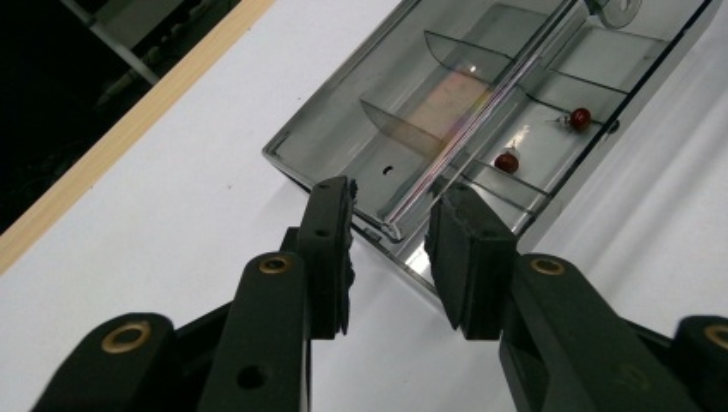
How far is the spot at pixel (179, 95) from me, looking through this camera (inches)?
15.0
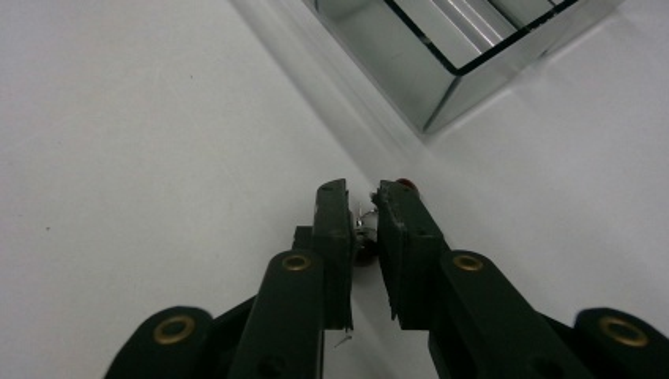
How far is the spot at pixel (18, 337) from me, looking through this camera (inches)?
4.1
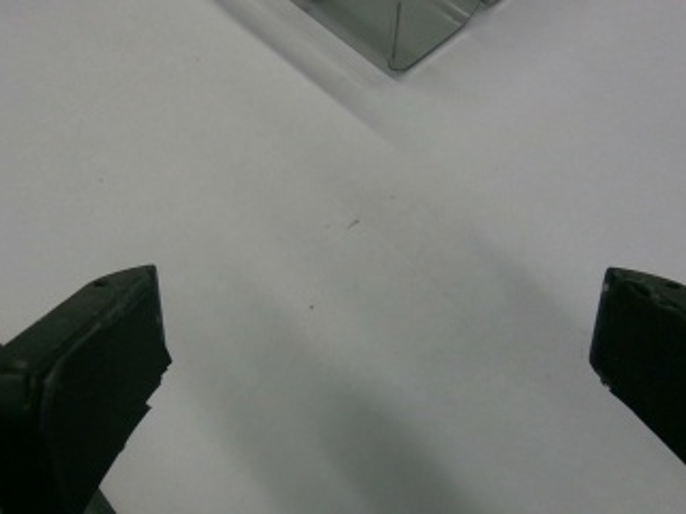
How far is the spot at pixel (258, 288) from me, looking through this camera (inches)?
6.6
